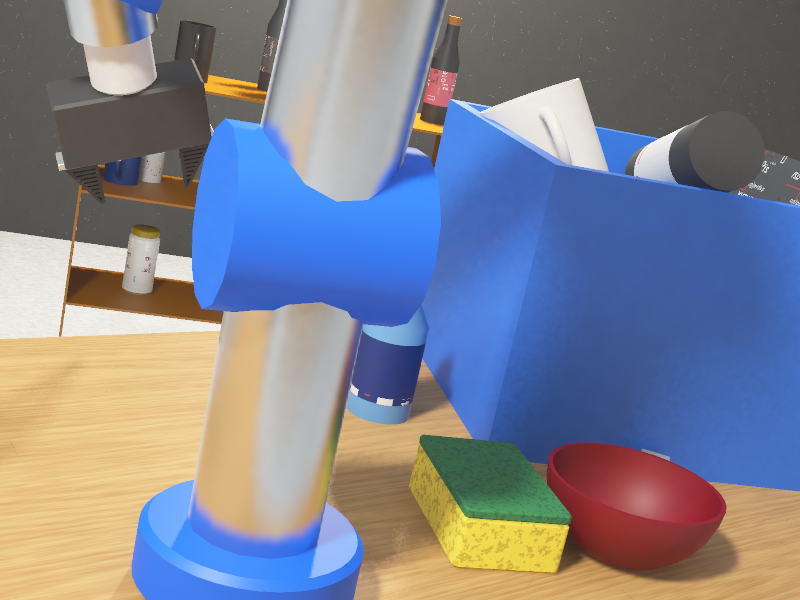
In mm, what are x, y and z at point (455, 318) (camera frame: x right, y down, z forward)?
(46, 15, 986)

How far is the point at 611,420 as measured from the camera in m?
0.885

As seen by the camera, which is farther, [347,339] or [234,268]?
[347,339]

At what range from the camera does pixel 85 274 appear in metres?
2.632

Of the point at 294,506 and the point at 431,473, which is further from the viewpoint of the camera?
the point at 431,473

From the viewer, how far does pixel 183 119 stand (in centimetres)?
99.5

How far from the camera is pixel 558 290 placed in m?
0.844

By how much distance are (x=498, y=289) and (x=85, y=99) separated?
0.368 m

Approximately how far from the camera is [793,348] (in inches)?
35.37

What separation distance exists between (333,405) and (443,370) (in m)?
0.418

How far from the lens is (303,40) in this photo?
0.519 meters

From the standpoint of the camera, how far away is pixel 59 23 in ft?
11.586

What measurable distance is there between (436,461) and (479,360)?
0.587ft

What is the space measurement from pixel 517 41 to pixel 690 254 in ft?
10.171

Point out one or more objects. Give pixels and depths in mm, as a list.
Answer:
- sponge [488, 505]: 699 mm

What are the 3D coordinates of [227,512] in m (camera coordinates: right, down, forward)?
(-0.085, 0.105, 0.589)

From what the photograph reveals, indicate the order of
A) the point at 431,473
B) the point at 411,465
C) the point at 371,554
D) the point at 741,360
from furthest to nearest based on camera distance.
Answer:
the point at 741,360, the point at 411,465, the point at 431,473, the point at 371,554

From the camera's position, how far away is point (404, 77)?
526 mm
